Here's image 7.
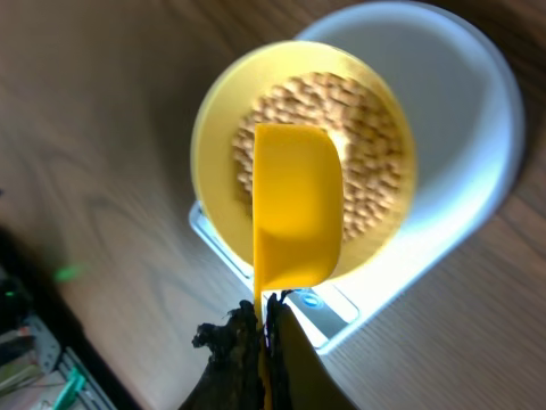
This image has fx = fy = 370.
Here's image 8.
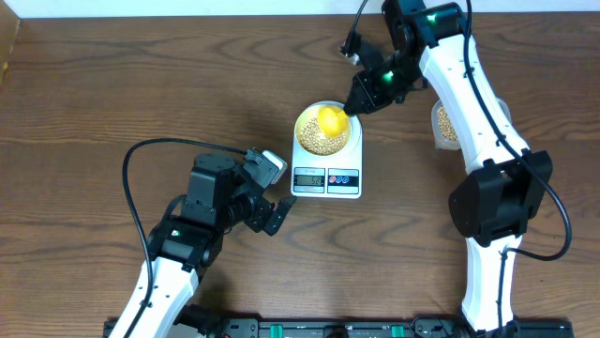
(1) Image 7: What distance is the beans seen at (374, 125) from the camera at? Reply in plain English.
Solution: It's 19.0 centimeters away.
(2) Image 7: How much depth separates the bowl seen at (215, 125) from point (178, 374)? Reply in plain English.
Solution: Just about 18.1 centimeters.
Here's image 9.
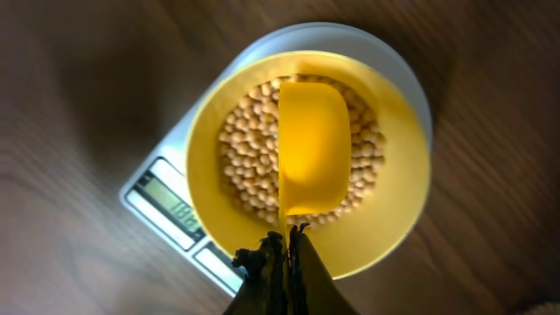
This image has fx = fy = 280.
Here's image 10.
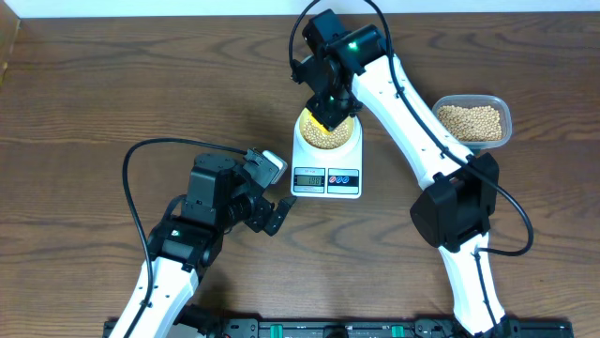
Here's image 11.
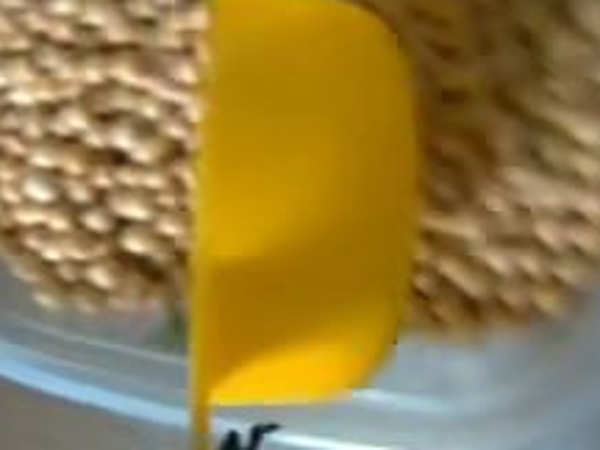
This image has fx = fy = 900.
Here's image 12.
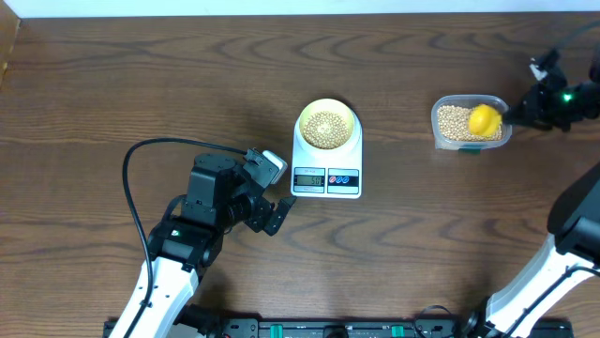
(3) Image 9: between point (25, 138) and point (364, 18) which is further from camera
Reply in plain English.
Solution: Point (25, 138) is further away.
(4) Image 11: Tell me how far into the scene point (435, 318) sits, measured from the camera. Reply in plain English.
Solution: That's 17.1 centimeters.
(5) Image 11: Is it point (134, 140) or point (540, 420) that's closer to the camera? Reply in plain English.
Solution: point (540, 420)
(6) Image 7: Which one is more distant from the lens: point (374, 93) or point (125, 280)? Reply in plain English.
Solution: point (125, 280)
